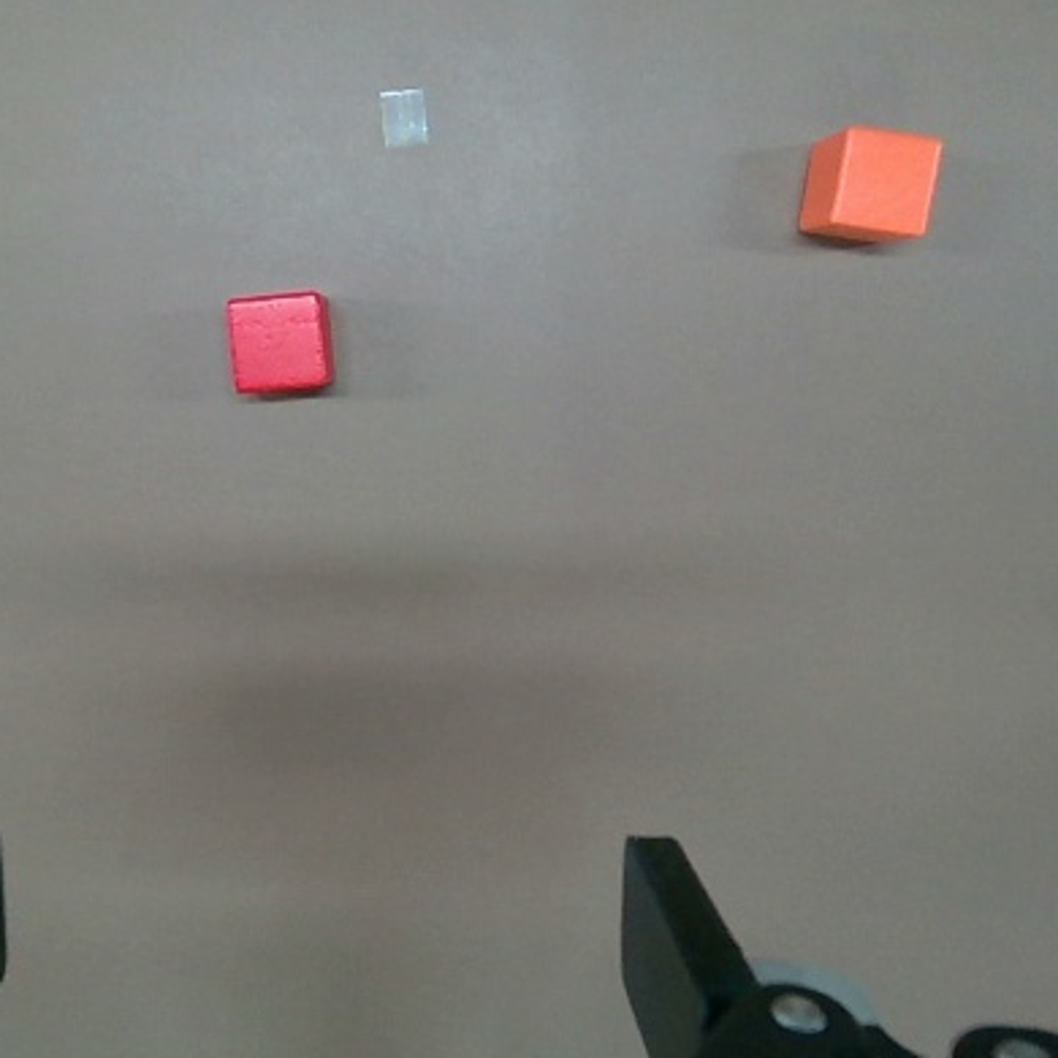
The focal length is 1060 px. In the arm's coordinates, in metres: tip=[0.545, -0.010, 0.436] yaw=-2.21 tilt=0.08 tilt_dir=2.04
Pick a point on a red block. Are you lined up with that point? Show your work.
Red block: pixel (280, 335)
Going straight down, the gripper lands at: (392, 450)
Offset right in the picture: about -0.054 m
Offset up in the picture: about 0.068 m
Picture right, in the arm's axes = (cos(yaw), sin(yaw)) = (cos(-2.21), sin(-2.21)) = (-0.597, -0.803)
Picture up, in the arm's axes = (-sin(yaw), cos(yaw)) = (0.803, -0.597)
Move = offset right * picture right + offset up * picture up = -0.054 * (-0.597, -0.803) + 0.068 * (0.803, -0.597) = (0.087, 0.003) m
Target = tip + move = (0.545, -0.010) + (0.087, 0.003) = (0.632, -0.007) m
Distance to move = sqrt(0.087^2 + 0.003^2) = 0.087 m
Lined up (within 0.02 m)? 0.087 >= 0.02, so no
